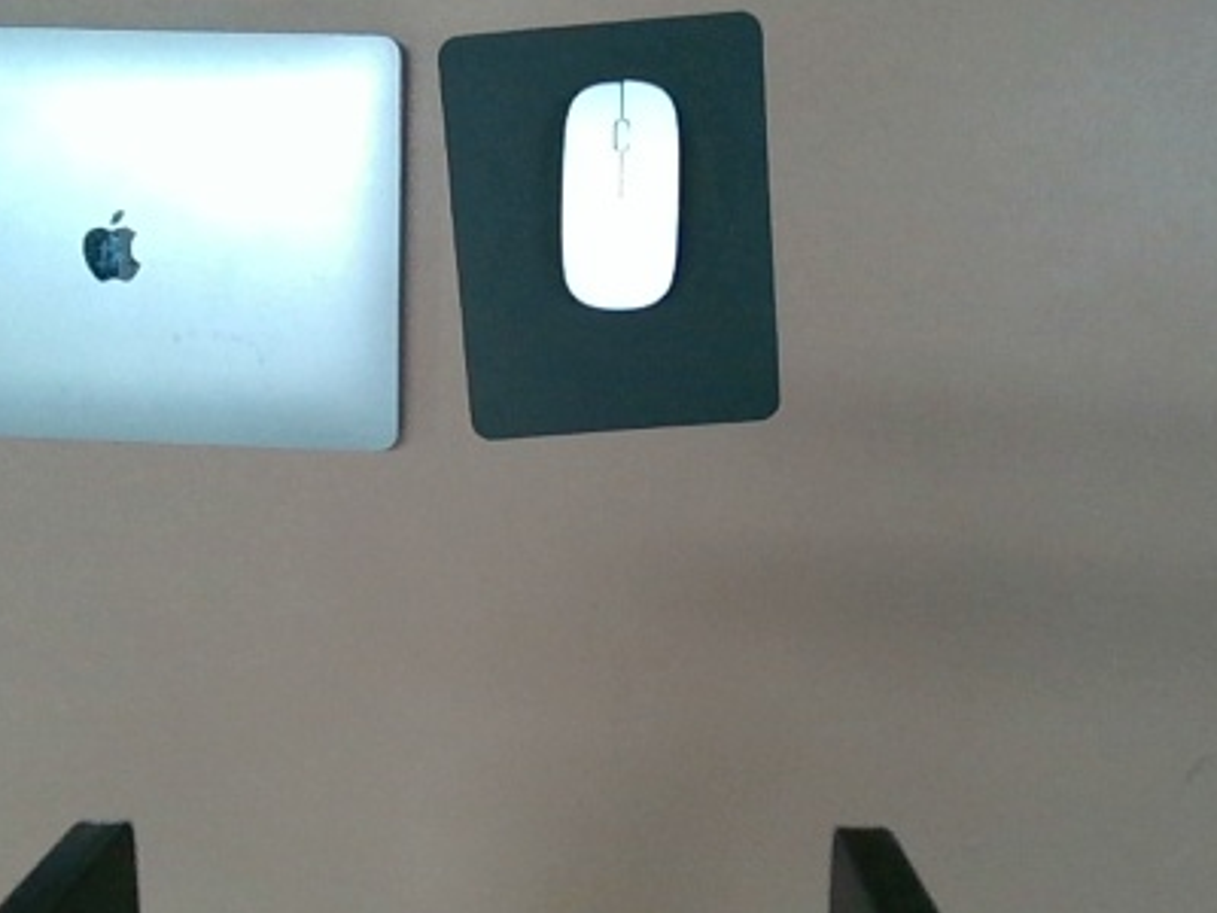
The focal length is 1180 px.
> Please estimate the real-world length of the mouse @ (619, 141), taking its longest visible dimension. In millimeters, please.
approx. 114 mm
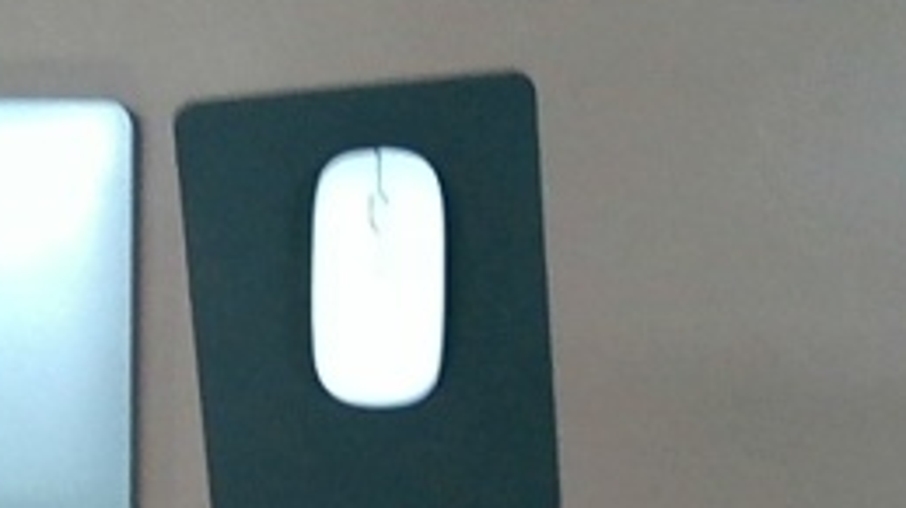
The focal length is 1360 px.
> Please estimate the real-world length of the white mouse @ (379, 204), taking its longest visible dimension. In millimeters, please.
approx. 117 mm
